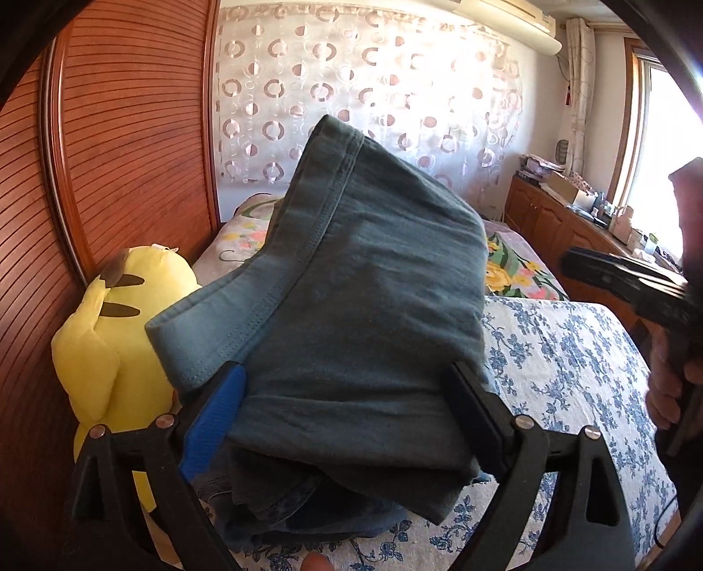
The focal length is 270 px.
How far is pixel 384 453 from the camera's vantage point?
0.080 m

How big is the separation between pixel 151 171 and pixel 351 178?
2.378 ft

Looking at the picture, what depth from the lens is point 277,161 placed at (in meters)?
1.750

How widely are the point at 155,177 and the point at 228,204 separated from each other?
4.692 feet

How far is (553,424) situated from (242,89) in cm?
216.2

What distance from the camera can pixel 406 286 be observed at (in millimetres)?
131

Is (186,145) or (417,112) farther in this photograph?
(417,112)

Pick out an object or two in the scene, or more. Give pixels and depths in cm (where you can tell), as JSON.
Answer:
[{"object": "bed", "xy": [563, 352], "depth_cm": 27.7}, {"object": "folded pants", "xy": [352, 308], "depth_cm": 12.5}, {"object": "curtain", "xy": [396, 88], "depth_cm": 144.7}, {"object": "yellow plush toy", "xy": [114, 347], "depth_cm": 30.7}, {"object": "wooden door", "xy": [132, 132]}]

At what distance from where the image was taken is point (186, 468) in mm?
52

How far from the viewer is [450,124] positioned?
62.49 inches

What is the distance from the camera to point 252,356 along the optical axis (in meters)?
0.112

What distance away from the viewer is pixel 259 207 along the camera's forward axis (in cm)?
112.8

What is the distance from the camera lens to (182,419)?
6.5 cm

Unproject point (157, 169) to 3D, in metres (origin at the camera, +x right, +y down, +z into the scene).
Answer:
(-0.540, -0.360, 0.584)

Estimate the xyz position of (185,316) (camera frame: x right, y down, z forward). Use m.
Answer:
(-0.064, 0.009, 0.095)

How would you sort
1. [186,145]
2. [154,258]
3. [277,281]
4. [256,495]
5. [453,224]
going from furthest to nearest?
1. [186,145]
2. [154,258]
3. [453,224]
4. [277,281]
5. [256,495]

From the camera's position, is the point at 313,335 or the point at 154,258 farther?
the point at 154,258
